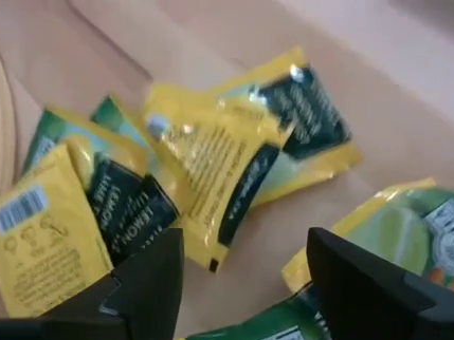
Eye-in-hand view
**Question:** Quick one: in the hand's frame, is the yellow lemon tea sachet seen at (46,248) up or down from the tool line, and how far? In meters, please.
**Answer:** 0.022 down

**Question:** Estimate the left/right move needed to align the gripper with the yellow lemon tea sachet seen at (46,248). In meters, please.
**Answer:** 0.087 to the left

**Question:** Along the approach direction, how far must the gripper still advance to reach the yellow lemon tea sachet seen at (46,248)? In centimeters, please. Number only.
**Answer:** 3.6

